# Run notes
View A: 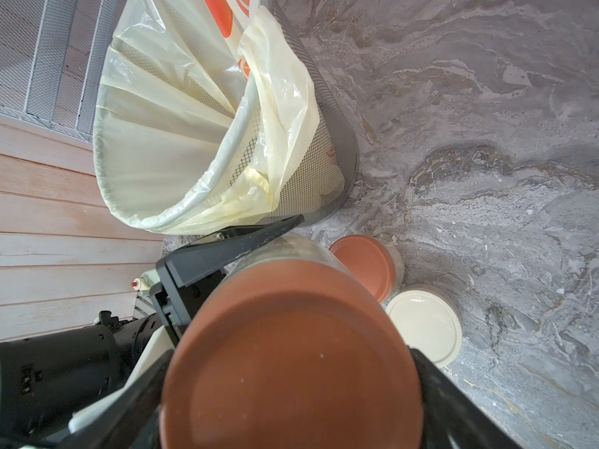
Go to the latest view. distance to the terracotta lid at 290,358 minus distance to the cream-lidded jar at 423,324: -0.215 m.
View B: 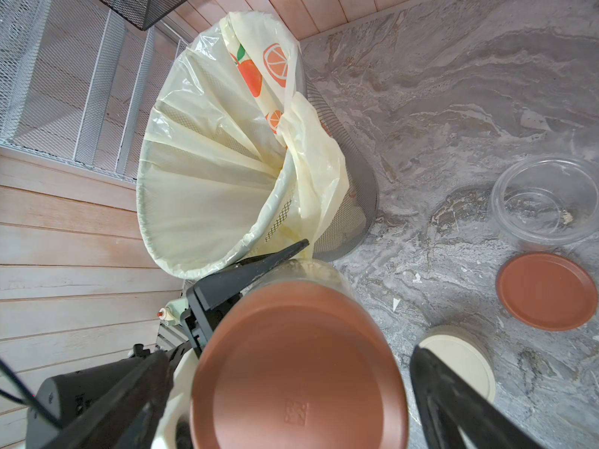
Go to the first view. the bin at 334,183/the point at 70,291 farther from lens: The point at 70,291.
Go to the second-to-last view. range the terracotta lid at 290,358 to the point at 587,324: 0.375 m.
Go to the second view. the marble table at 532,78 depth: 0.340 m.
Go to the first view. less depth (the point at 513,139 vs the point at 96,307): The point at 513,139.
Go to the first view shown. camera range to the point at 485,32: 0.344 m.
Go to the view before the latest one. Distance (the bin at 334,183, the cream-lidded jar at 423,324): 0.209 m.
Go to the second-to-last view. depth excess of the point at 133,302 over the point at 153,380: 0.633 m.
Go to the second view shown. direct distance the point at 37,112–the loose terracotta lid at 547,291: 0.827 m.
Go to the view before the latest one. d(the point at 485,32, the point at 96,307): 0.937 m.
